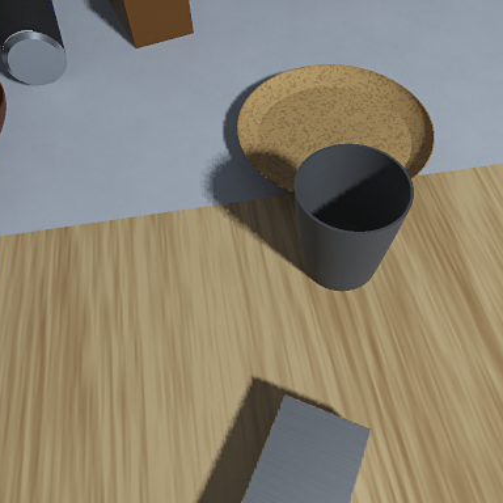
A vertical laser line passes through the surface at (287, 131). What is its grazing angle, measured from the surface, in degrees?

90°

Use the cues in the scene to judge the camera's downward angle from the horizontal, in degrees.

56°

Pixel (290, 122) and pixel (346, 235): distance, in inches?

8 inches

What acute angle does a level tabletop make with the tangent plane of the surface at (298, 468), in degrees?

0°

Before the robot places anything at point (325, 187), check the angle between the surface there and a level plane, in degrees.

84°

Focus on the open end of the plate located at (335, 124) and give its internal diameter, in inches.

6 inches

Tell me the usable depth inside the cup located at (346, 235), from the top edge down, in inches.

3 inches

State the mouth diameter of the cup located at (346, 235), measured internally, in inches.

3 inches

